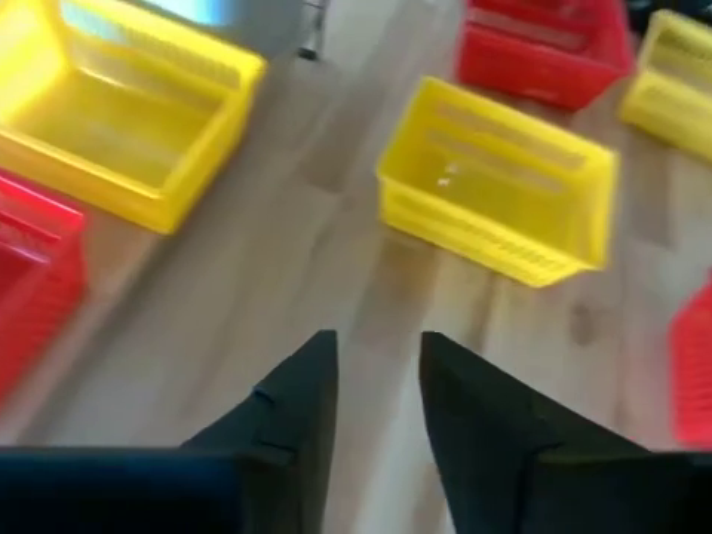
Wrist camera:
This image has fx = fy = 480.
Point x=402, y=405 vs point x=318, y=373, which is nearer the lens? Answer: point x=318, y=373
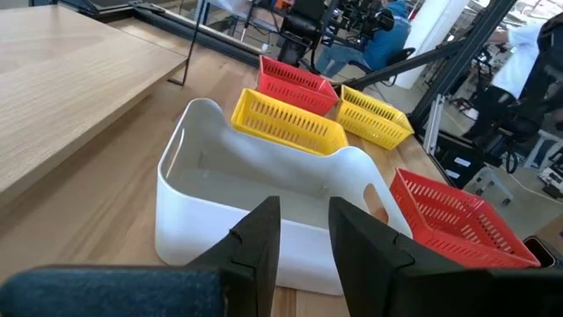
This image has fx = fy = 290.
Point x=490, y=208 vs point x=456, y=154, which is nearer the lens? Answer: point x=490, y=208
